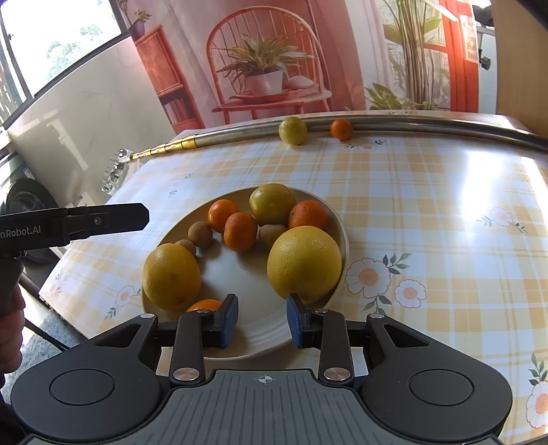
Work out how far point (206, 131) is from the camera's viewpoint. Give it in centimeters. 63 cm
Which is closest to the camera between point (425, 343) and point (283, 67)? point (425, 343)
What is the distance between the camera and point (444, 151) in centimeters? 29 cm
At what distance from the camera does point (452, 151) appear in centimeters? 28 cm
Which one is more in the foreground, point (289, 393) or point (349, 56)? point (289, 393)
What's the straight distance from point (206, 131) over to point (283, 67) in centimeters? 36 cm
